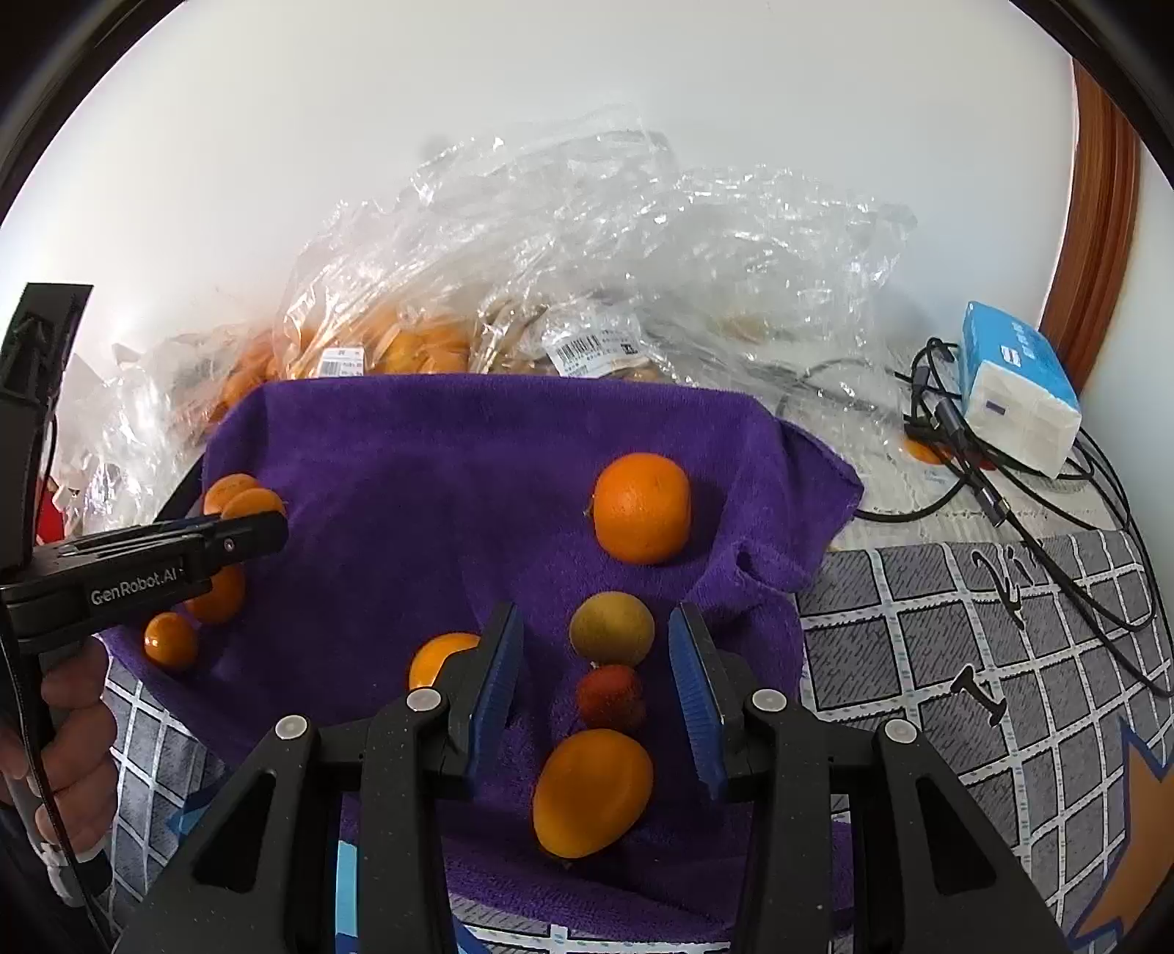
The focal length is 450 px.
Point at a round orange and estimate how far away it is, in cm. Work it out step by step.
Position in the image: (642, 511)
Edge pixels: (641, 453), (641, 564)
Apparent span = 564 − 453 = 111 px
True span ≈ 4.0 cm
Distance from the camera = focal length × true span ÷ apparent span = 450 × 4.0 ÷ 111 = 16.2 cm
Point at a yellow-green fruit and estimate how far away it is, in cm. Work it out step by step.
Position in the image: (613, 627)
Edge pixels: (569, 625), (653, 631)
Apparent span = √((653 − 569)² + (631 − 625)²) = 84 px
True span ≈ 2.7 cm
Distance from the camera = focal length × true span ÷ apparent span = 450 × 2.7 ÷ 84 = 14.5 cm
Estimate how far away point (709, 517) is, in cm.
18.3
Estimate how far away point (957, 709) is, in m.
0.116
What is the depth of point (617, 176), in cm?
24.1
